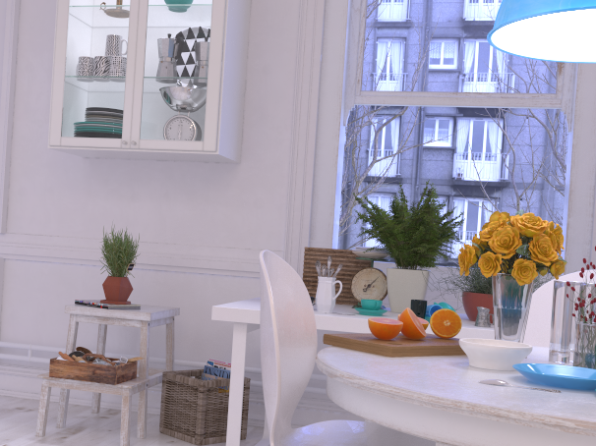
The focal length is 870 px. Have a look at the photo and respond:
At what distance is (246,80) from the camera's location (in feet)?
13.8

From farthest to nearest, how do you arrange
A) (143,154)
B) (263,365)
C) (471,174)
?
(471,174)
(143,154)
(263,365)

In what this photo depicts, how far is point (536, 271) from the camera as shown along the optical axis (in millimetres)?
1994

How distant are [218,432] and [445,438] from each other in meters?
2.37

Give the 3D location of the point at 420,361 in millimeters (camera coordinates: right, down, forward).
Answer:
(258, 294, 1872)

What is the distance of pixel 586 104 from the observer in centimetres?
395

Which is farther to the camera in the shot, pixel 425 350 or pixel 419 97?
pixel 419 97

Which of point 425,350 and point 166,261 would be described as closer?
point 425,350

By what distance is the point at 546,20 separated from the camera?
246 centimetres

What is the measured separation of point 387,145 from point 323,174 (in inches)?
132

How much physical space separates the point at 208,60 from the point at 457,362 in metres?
2.29

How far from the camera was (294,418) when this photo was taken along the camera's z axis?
4.07 meters

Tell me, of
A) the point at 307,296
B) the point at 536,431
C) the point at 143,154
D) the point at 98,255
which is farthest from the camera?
the point at 98,255

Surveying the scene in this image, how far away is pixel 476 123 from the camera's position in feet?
23.9

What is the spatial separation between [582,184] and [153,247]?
1.99 metres

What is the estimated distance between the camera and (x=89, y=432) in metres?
3.64

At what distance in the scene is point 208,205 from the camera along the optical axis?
421 centimetres

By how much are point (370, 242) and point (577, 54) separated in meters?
4.96

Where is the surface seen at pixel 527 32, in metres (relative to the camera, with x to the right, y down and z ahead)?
(0.62, -0.51, 2.44)

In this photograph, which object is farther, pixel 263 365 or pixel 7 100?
pixel 7 100

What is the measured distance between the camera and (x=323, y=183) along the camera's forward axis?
4.15 meters

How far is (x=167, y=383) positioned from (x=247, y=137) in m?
1.24

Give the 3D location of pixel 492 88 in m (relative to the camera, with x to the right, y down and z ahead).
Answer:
(0.89, -0.61, 4.13)
